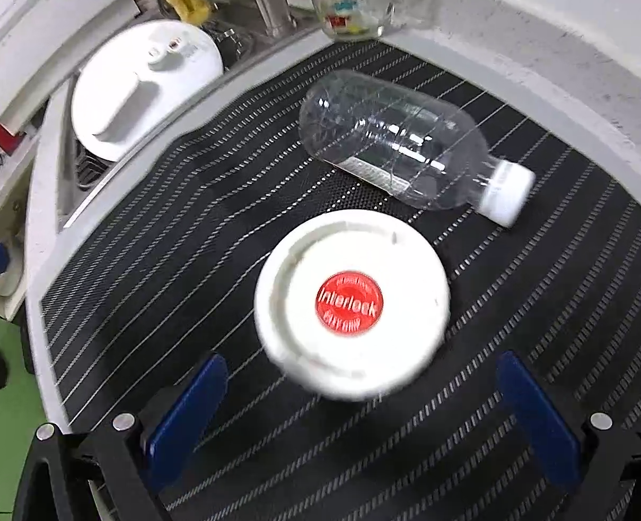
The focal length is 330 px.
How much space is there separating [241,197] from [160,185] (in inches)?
3.50

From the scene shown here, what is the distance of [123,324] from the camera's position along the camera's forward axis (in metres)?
0.206

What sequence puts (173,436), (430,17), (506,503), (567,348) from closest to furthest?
(173,436)
(506,503)
(567,348)
(430,17)

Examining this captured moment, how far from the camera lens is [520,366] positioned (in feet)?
0.283

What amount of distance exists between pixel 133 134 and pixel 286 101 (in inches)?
8.62

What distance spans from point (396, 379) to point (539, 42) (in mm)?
270

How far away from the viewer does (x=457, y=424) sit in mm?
132

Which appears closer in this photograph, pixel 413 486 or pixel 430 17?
pixel 413 486

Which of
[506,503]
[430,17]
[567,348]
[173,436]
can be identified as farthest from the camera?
[430,17]

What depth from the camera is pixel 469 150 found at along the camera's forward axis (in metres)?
0.134

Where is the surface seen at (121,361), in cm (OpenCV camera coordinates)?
(-14.4, 7.0, 19.5)

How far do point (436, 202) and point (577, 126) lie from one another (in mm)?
160

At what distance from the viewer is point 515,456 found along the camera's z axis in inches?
4.58

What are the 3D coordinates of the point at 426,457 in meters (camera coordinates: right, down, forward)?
(0.048, 0.094, 0.130)

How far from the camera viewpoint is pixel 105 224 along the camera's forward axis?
0.255m

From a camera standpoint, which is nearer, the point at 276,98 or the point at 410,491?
the point at 410,491

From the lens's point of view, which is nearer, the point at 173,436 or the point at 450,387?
the point at 173,436

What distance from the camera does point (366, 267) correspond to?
0.160 metres

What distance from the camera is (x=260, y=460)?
149 mm

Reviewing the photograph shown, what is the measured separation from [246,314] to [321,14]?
279mm

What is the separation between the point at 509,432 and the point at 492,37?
302 mm

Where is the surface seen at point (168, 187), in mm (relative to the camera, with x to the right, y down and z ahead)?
(-126, -59, 243)

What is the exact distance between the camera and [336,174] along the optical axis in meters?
0.204
